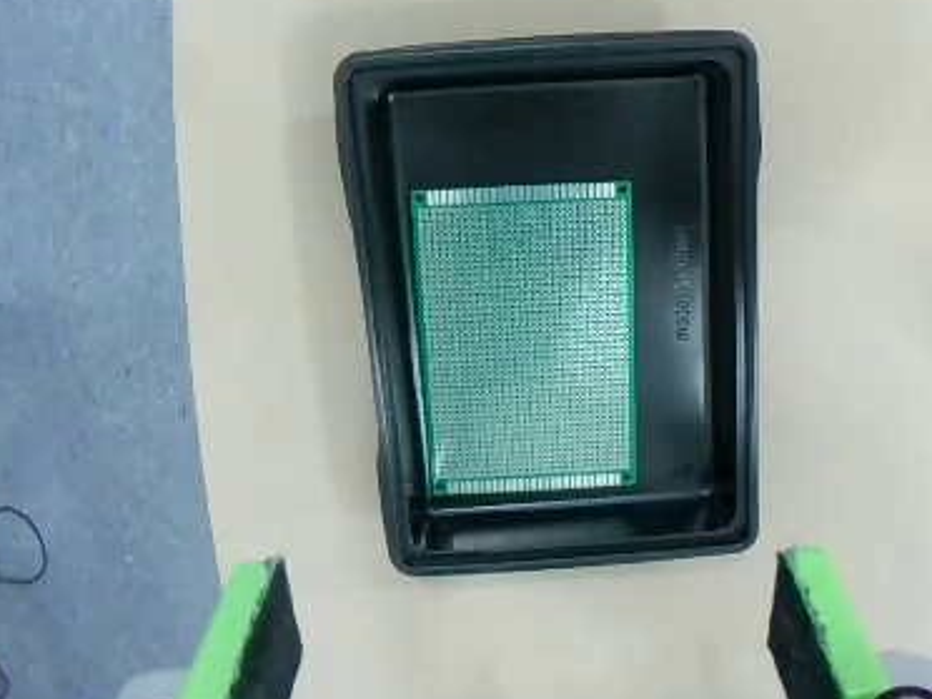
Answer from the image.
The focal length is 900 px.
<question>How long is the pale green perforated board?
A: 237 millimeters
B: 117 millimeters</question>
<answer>B</answer>
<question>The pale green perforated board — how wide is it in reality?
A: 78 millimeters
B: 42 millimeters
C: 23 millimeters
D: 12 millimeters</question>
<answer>A</answer>
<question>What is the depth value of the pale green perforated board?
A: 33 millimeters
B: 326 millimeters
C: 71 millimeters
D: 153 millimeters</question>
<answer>B</answer>
